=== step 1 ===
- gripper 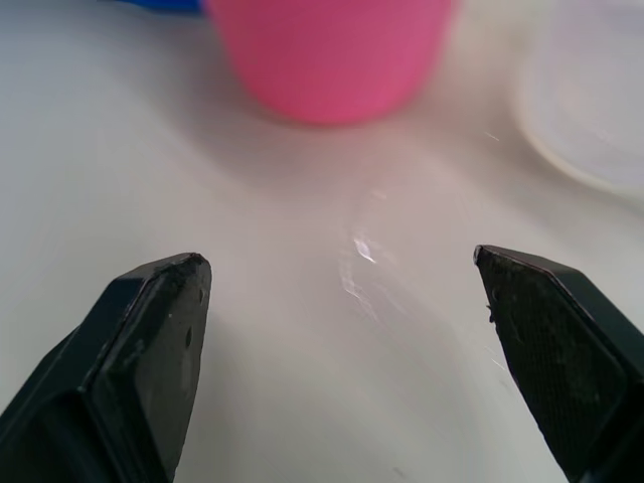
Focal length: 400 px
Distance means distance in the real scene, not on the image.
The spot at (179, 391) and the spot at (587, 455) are 6.9 cm apart.
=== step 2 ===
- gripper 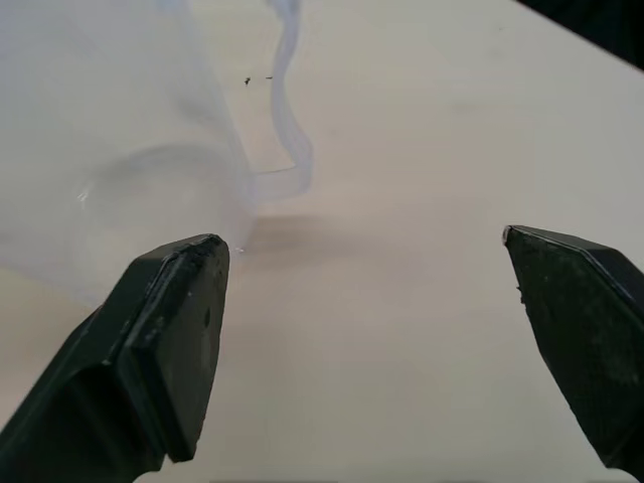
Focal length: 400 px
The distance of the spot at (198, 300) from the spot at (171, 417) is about 2.0 cm.
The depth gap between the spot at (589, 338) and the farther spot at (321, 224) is 9.5 cm.
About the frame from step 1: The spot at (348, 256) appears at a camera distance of 15.4 cm.
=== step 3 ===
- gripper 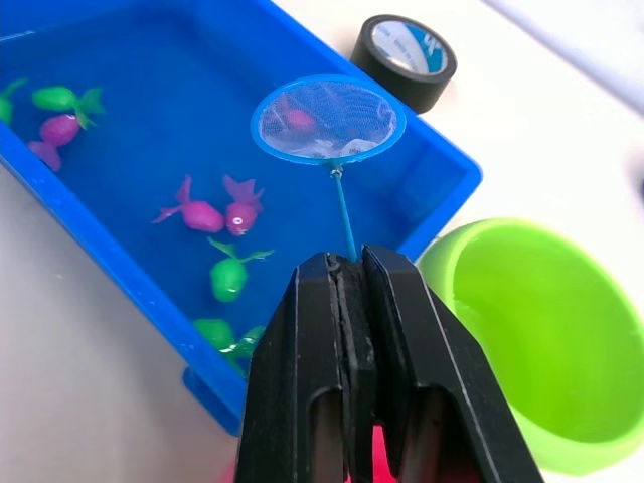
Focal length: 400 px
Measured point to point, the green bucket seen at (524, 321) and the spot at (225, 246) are 18.2 cm apart.
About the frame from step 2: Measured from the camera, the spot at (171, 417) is 6.3 cm away.
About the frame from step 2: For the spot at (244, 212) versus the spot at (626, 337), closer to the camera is the spot at (626, 337).
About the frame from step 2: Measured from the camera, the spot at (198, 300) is 7.3 cm away.
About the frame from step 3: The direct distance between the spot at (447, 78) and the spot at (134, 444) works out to 36.3 cm.
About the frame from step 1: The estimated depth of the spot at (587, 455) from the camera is 6.2 cm.
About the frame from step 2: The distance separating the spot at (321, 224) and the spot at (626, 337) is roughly 11.5 cm.
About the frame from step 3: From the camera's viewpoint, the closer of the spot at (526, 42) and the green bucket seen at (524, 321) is the green bucket seen at (524, 321).
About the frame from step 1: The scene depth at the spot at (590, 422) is 6.1 cm.
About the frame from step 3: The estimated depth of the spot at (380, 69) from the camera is 35.1 cm.
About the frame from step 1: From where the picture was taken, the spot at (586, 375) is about 6.2 cm away.
